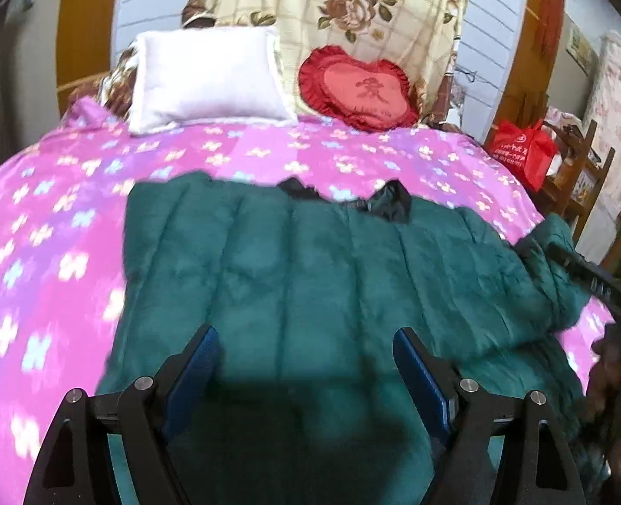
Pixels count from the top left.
1. Please identify which of pixel (x=213, y=290) and pixel (x=420, y=255) is nearest the camera.
Pixel (x=213, y=290) is closest.
2. Checking: how far is pixel (x=267, y=381) from my camera right now? Report lengths in m.
The camera is 0.132 m from pixel (x=267, y=381).
3. Pixel (x=133, y=372) — depth? Report lengths in m.
The camera is 0.117 m from pixel (x=133, y=372).
4. Depth to pixel (x=483, y=88), please. Report lengths in m.
Approximately 0.877 m.
5. Pixel (x=366, y=363) is how far from the camera? Report lengths in m.
0.146 m from the camera.
6. If I'm looking through this camera, how far away is pixel (x=447, y=322)? Report lengths in m.
Looks like 0.172 m.
